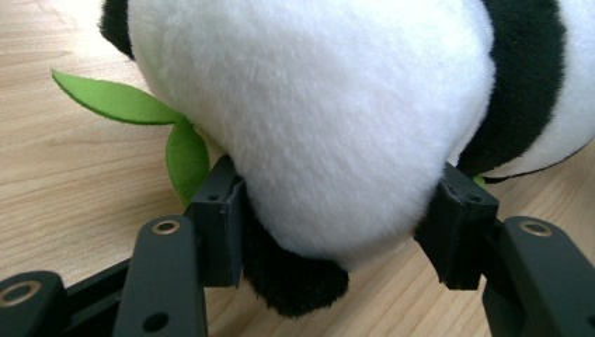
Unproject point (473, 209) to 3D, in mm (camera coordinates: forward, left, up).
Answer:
(69, -41, -10)

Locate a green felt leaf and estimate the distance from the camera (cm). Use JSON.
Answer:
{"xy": [119, 103], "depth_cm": 10.5}

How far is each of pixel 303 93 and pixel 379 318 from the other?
0.344 feet

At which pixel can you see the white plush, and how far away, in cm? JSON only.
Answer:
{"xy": [316, 118], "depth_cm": 8.2}

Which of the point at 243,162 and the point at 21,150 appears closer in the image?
the point at 243,162

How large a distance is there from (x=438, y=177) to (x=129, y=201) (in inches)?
4.65

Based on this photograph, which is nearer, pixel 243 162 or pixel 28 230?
pixel 243 162

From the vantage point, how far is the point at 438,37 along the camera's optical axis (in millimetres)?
83

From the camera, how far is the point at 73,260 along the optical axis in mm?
108

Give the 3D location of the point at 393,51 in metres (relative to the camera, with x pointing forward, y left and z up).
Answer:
(0.081, -0.026, 0.031)

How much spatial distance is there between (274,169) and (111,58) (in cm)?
15.0

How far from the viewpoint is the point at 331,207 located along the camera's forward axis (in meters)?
0.076

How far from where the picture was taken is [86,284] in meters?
0.064

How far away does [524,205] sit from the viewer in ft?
0.702

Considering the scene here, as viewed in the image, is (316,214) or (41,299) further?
(316,214)

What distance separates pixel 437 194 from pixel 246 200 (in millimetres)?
51

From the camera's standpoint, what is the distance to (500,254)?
0.066 metres

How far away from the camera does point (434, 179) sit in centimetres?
7.9

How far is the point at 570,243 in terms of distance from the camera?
62 millimetres
